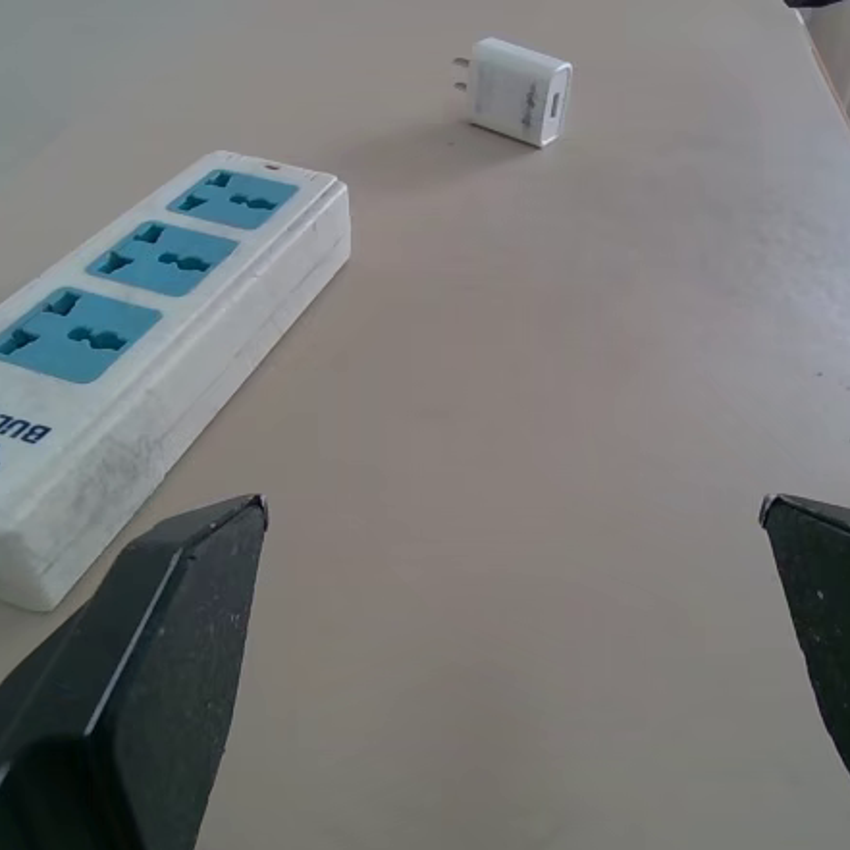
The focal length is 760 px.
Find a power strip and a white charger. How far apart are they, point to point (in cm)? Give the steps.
Power strip: at (6, 457), depth ~ 16.1 cm
White charger: at (515, 87), depth ~ 35.0 cm
Gap across the image ~ 21.5 cm
Depth gap = 35.0 - 16.1 = 18.9 cm
Straight-line distance = sqrt(gap across the image**2 + depth gap**2) = sqrt(21.5**2 + 18.9**2) = 28.6 cm
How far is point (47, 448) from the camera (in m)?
0.164
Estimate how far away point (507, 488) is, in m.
0.214
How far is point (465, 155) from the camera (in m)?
0.356
